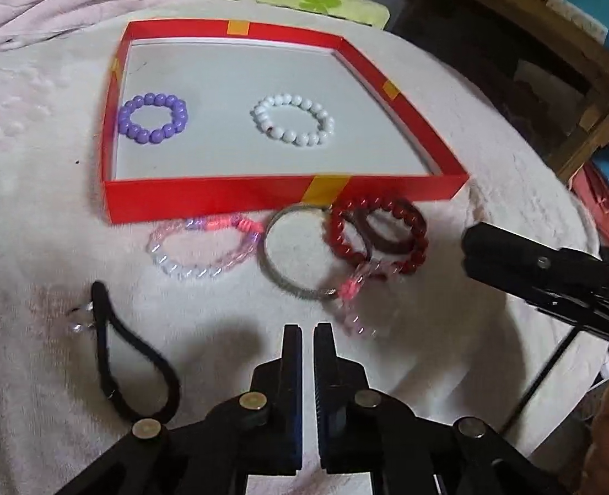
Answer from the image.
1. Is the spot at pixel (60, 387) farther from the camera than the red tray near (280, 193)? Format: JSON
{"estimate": false}
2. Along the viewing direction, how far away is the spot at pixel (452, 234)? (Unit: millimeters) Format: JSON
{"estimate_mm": 247}
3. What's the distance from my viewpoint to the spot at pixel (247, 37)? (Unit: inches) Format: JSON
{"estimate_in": 13.2}
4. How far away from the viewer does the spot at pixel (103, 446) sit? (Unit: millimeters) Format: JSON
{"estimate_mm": 105}
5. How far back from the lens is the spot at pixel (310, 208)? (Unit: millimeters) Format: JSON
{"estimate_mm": 212}
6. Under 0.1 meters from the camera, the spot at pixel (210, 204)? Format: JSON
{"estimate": false}
